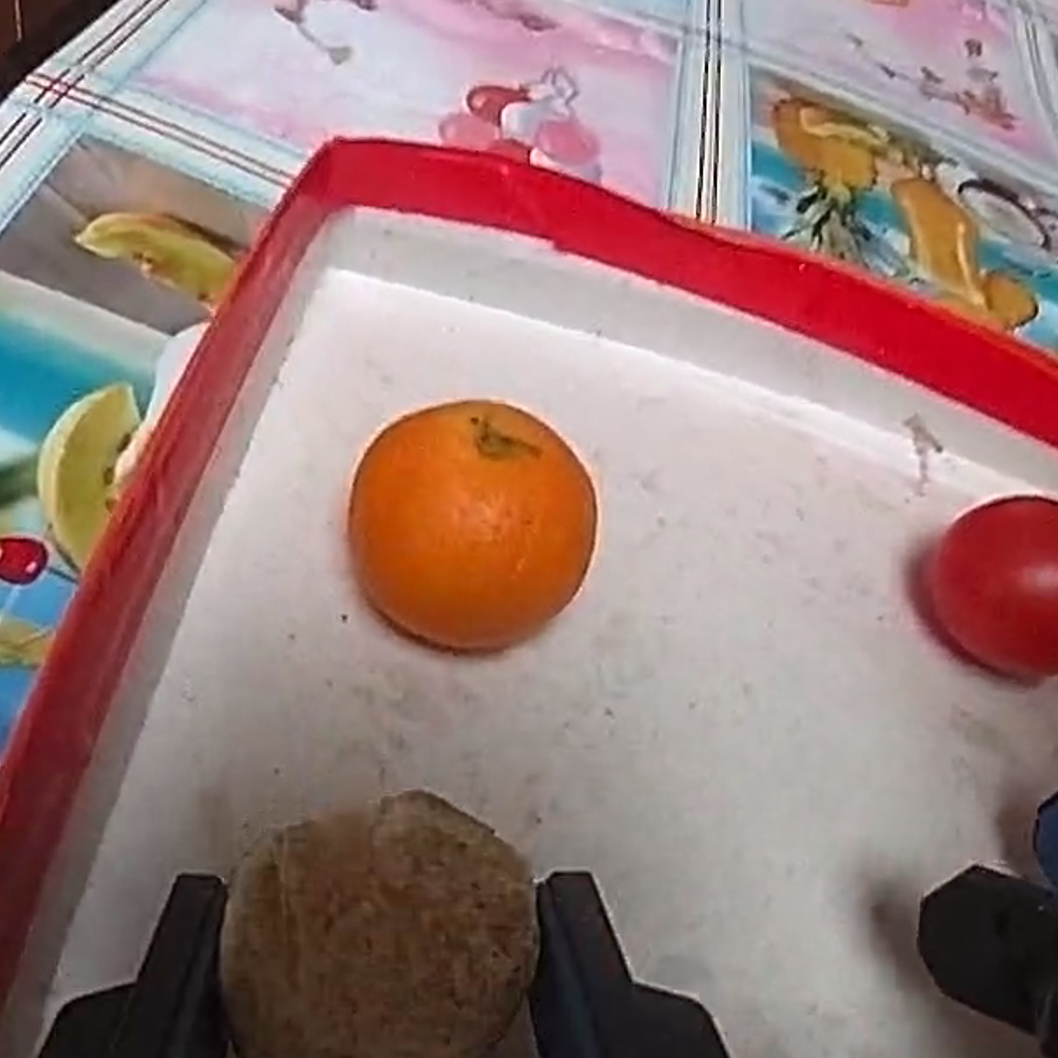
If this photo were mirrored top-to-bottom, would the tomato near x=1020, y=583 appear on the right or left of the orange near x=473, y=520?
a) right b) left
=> a
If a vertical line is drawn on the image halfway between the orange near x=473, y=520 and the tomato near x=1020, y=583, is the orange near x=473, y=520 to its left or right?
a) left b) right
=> a
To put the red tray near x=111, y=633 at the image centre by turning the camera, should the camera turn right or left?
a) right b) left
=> b
